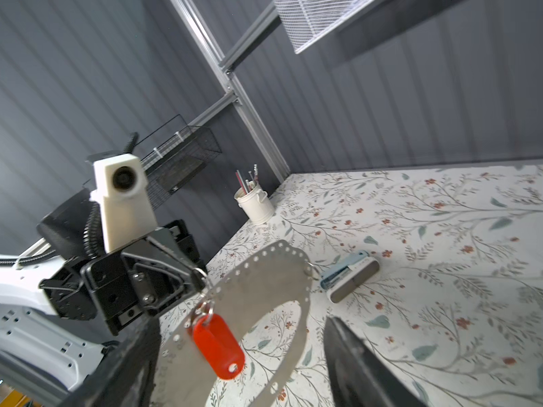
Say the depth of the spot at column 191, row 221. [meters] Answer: 0.799 metres
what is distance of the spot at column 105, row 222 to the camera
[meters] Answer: 0.188 metres
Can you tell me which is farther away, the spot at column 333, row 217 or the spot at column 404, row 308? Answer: the spot at column 333, row 217
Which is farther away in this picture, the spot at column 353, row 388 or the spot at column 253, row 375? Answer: the spot at column 253, row 375
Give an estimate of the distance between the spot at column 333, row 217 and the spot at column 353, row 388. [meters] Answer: 0.547 metres
